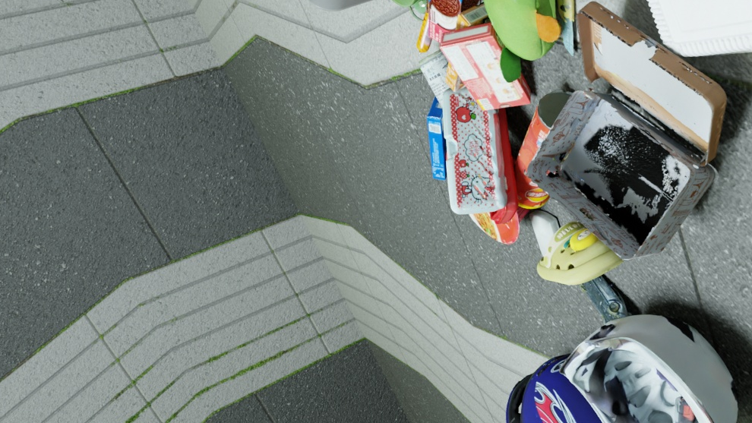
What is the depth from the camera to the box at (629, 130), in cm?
76.4
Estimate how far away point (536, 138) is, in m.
0.943
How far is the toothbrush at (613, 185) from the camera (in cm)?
93.9
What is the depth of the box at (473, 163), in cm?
102.4
